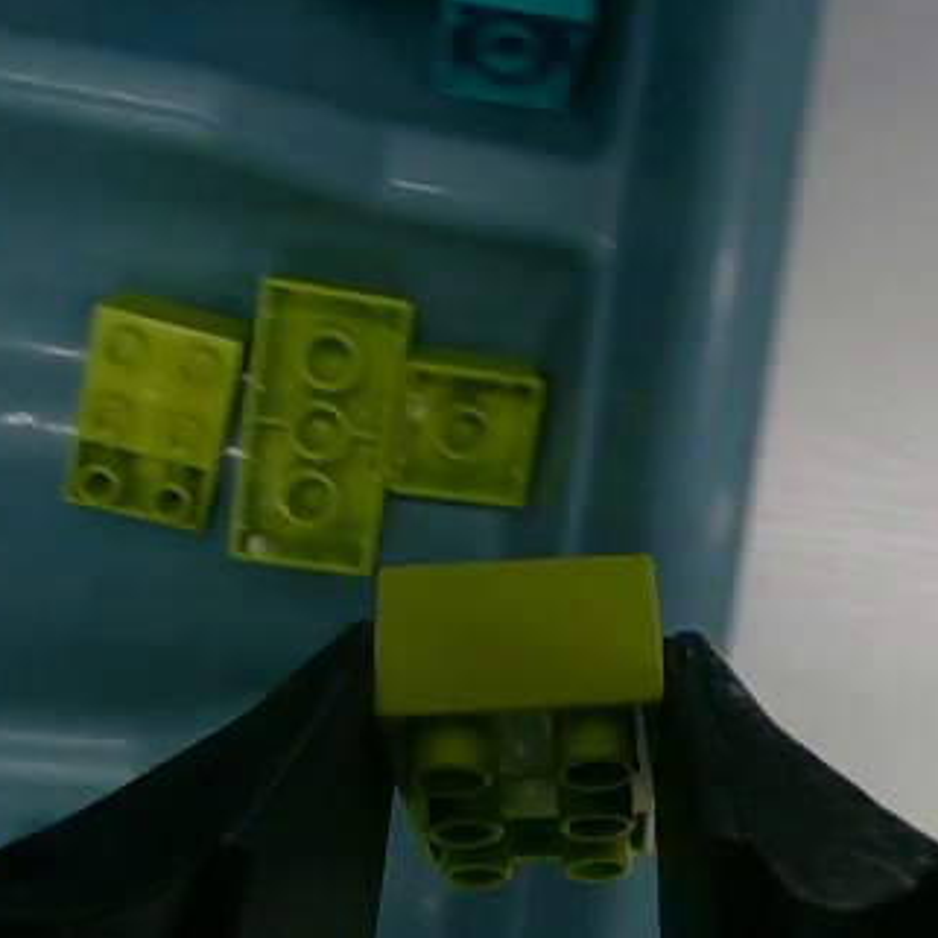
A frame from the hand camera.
8 centimetres of clearance, enough for the adjoining lime brick @ 463,439? True or false? true
What's the camera's distance to the adjoining lime brick @ 463,439? I need it in cm. A rough figure will do. 27
